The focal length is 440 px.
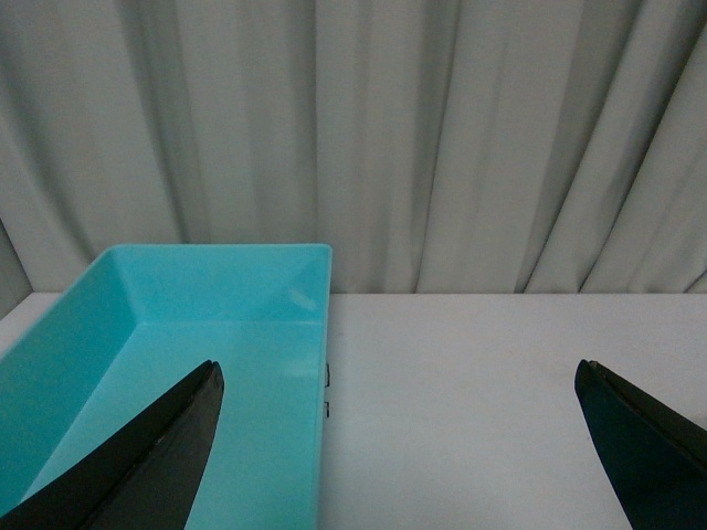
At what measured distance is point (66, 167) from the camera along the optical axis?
1.568 feet

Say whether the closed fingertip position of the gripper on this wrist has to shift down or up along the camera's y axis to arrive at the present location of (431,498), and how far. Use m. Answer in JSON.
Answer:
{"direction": "down", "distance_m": 0.157}

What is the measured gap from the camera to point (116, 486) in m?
0.064

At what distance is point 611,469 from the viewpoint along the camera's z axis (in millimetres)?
89

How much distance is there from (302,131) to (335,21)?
0.108 m

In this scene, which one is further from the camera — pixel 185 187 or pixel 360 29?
pixel 185 187

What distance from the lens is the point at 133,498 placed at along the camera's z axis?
0.067 meters

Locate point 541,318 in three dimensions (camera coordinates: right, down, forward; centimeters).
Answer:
(23.5, 5.9, 54.8)

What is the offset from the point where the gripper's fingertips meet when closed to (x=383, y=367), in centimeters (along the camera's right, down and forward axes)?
(2.4, 8.0, 36.4)

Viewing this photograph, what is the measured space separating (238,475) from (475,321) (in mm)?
323

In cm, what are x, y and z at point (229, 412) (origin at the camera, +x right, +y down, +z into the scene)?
(-11.4, 13.0, 40.6)

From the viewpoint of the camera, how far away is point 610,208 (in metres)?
0.524

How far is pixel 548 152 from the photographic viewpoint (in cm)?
47.0

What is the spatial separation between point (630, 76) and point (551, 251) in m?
0.208

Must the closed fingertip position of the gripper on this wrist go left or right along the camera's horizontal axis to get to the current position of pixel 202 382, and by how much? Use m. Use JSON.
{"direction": "left", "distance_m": 0.039}

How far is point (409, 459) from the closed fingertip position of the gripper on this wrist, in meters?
0.307

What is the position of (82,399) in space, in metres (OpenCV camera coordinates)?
(-0.253, 0.119, 0.408)

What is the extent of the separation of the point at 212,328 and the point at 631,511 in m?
0.480

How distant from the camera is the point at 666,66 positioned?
1.430 ft

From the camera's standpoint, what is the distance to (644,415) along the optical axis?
0.261 feet

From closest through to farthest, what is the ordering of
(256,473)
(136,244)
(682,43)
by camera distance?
(256,473) < (682,43) < (136,244)

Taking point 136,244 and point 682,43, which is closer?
point 682,43

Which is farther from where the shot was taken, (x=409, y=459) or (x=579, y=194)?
(x=579, y=194)

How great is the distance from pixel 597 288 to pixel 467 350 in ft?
0.779

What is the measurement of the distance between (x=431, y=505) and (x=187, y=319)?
0.336m

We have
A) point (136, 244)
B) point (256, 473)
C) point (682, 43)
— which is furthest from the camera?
point (136, 244)

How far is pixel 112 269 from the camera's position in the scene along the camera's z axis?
1.529 ft
